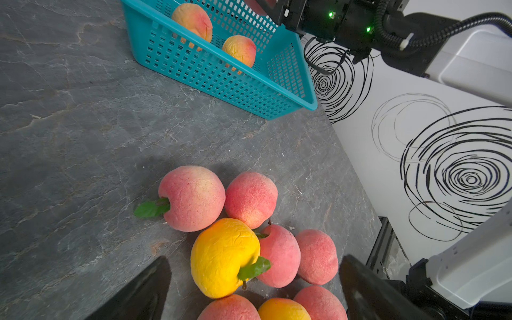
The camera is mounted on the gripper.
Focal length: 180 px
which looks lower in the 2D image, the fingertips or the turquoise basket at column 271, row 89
The fingertips
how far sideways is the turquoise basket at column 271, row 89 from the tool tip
Right: 29 mm
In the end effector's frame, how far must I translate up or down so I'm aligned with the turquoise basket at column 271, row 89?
Up: 53 mm
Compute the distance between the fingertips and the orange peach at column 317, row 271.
230 mm
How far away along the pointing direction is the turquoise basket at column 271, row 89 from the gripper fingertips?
267 mm
